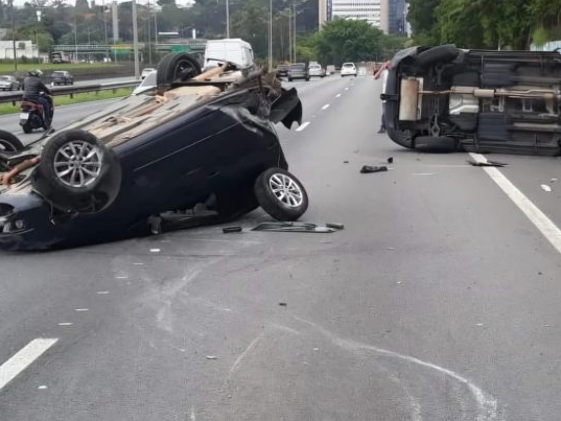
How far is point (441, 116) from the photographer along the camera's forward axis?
19191 millimetres

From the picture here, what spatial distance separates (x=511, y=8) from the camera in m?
73.2

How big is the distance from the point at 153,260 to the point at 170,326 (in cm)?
232

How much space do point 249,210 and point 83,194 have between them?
2462mm

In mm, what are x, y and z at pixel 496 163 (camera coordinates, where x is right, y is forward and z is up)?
(3691, 17626, 802)

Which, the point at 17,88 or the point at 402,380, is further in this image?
the point at 17,88

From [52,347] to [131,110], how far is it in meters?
5.10

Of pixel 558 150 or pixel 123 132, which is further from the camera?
pixel 558 150

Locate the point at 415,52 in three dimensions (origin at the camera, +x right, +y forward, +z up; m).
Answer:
(2.45, 18.78, 2.87)

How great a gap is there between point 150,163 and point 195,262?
1.21 metres

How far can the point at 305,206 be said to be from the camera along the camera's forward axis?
36.8 ft

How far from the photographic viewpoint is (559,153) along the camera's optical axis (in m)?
18.7

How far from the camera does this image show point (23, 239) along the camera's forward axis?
936 centimetres

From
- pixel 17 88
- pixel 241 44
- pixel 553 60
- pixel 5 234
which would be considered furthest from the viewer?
pixel 17 88

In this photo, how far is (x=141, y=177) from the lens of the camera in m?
9.71

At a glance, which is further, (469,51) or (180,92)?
(469,51)

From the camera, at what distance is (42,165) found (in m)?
9.21

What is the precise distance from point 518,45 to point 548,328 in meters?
73.3

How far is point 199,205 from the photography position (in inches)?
426

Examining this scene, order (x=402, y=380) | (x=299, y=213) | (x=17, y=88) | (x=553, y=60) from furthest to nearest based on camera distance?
(x=17, y=88), (x=553, y=60), (x=299, y=213), (x=402, y=380)

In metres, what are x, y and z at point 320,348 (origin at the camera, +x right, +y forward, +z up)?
(0.25, 6.46, -0.87)

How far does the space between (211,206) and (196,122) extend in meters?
1.09

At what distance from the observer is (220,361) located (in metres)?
6.15
